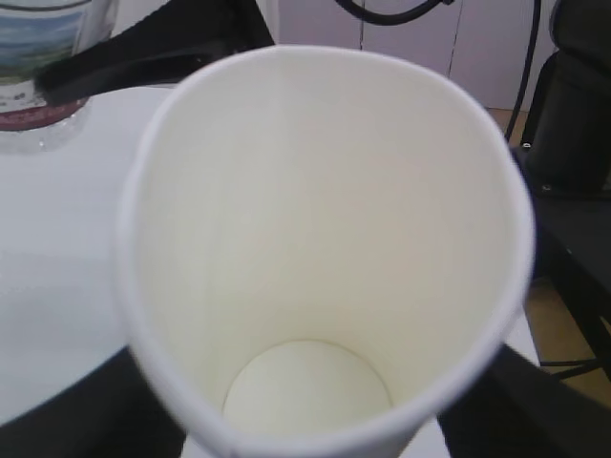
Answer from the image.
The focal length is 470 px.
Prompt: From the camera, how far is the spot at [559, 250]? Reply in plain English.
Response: The camera is 15.1 inches from the spot at [559, 250].

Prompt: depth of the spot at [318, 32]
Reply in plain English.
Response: Approximately 85.0 inches.

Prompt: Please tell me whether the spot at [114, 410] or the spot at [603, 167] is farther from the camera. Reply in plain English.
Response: The spot at [603, 167] is the farther one.

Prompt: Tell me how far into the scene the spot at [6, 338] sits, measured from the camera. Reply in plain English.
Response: It's about 13.0 inches away.

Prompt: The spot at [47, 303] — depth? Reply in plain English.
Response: Approximately 13.9 inches.

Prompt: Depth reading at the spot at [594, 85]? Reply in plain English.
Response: It's 15.0 inches away.

